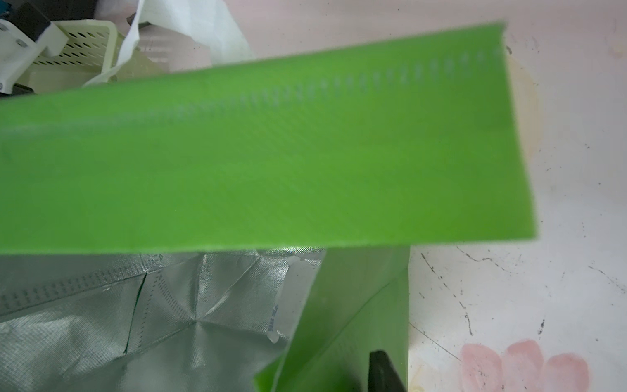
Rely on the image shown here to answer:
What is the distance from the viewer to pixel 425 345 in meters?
0.25

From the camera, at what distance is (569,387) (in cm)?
20.9

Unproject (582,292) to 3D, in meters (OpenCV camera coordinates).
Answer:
(0.235, 0.079, 0.217)

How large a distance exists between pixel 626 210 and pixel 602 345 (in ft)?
0.36

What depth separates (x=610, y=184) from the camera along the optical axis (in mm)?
222

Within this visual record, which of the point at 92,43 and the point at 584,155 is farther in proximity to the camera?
the point at 92,43

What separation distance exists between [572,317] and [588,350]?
0.087 feet

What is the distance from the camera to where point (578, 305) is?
21.6 centimetres

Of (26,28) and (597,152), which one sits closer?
(597,152)

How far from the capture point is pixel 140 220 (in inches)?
2.23

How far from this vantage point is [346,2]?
33.7 cm

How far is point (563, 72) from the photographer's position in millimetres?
248

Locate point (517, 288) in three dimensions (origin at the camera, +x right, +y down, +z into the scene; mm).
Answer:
(187, 79, 234)

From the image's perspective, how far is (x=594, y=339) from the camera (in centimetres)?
20.9

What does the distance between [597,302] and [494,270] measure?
8.4 centimetres

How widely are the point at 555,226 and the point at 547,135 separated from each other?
0.08 meters

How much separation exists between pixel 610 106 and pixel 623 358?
0.21 m

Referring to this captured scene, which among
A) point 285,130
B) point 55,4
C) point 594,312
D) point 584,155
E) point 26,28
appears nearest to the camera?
point 285,130

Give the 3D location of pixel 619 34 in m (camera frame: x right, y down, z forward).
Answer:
(0.287, -0.141, 0.237)

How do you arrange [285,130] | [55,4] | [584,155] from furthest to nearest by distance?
[55,4] → [584,155] → [285,130]

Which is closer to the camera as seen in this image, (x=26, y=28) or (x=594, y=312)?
(x=594, y=312)

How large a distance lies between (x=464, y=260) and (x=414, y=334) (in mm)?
83

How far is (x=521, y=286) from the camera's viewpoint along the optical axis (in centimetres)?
23.3
